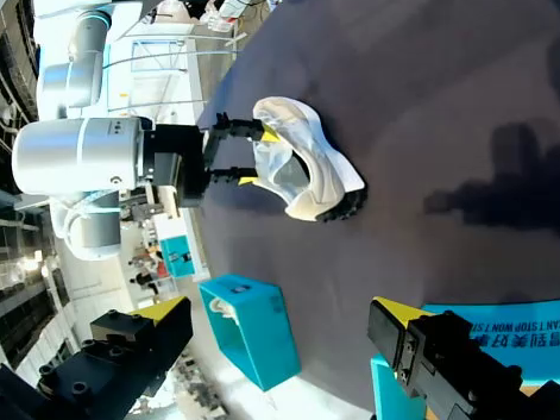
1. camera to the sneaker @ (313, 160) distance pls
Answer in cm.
36.0
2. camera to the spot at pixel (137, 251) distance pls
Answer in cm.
637.7
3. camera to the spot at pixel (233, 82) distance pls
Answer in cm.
65.6
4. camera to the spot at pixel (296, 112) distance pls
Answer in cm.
42.0
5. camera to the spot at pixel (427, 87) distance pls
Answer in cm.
25.4
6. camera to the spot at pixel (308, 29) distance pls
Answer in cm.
38.8
